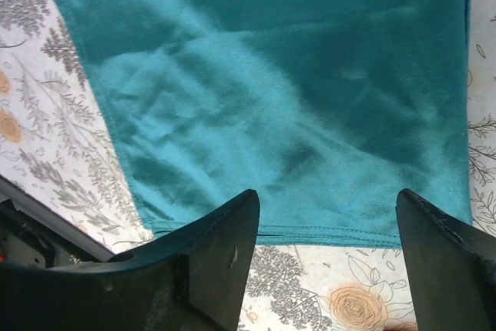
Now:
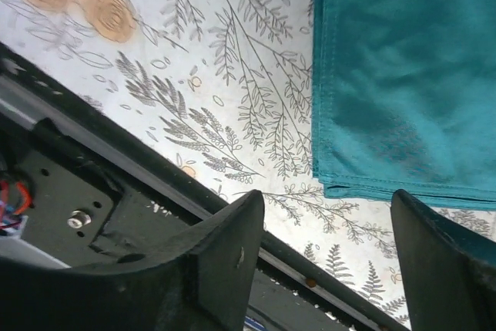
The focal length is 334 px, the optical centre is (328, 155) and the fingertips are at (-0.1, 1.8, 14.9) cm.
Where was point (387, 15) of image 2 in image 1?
[134, 92]
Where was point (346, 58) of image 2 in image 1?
[125, 129]
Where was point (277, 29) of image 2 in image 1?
[86, 116]
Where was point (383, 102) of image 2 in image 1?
[162, 157]
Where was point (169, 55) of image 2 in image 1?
[42, 145]
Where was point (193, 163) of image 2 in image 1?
[82, 221]
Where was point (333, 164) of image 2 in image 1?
[147, 212]
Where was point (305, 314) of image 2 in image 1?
out of view
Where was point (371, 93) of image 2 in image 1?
[152, 152]
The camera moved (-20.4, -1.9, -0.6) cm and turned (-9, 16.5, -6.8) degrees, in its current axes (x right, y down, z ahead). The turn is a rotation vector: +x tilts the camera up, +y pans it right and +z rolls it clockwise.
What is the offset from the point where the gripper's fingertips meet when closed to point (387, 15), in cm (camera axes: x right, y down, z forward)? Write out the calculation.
In image 1: (134, 92)
Lens distortion: small
Without the rotation = (134, 92) rotated by (9, -16.5, 6.8) degrees = (-27, -27)
Shift in x = -27 - 387 = -414 px
Pixels from centre = -27 - 328 = -355 px
Depth = (focal length * move right - pixels from centre * move ahead) / shift = (334 * (-20.4) - (-355) * (-0.6)) / (-414) = (-6813.6 - 213) / (-414) = -7026.6 / (-414) = 17.0 cm
Right of the camera = (x - centre x) * depth / focal length = (387 - 328) * 17.0 / 334 = 3.0 cm
Down from the camera = (y - centre y) * depth / focal length = (15 - 155) * 17.0 / 334 = -7.1 cm
Offset = (right, down, depth) - fingertips = (3.0, -7.1, 17.0) - (-0.1, 1.8, 14.9) = (3.1, -8.9, 2.1) cm
If I closed now, would that point be between the fingertips? no
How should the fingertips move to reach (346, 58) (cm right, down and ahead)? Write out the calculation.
In image 1: (125, 129)
Lens distortion: small
Without the rotation = (125, 129) rotated by (9, -16.5, 6.8) degrees = (-42, 21)
Shift in x = -42 - 346 = -388 px
Pixels from centre = -42 - 328 = -370 px
Depth = (focal length * move right - pixels from centre * move ahead) / shift = (334 * (-20.4) - (-370) * (-0.6)) / (-388) = (-6813.6 - 222) / (-388) = -7035.6 / (-388) = 18.1 cm
Right of the camera = (x - centre x) * depth / focal length = (346 - 328) * 18.1 / 334 = 1.0 cm
Down from the camera = (y - centre y) * depth / focal length = (58 - 155) * 18.1 / 334 = -5.3 cm
Offset = (right, down, depth) - fingertips = (1.0, -5.3, 18.1) - (-0.1, 1.8, 14.9) = (1.1, -7.1, 3.2) cm
If I closed now, would that point be between the fingertips? no
